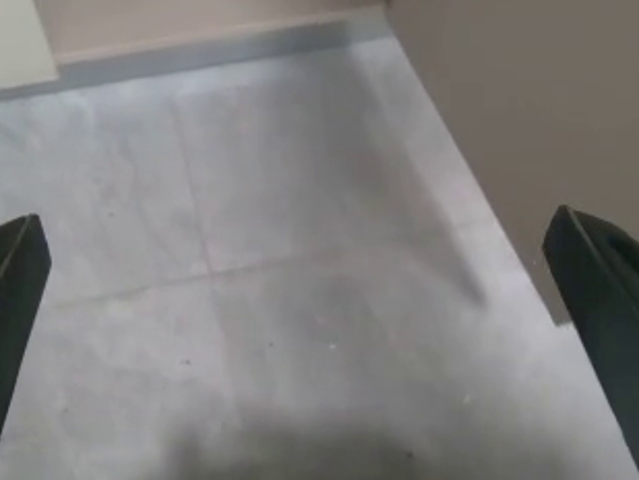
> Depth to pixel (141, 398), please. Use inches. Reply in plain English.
Roughly 28.6 in.
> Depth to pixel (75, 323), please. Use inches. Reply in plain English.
Roughly 29.0 in.
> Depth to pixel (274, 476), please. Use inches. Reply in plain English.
Roughly 28.7 in.
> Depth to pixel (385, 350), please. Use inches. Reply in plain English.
Roughly 31.4 in.
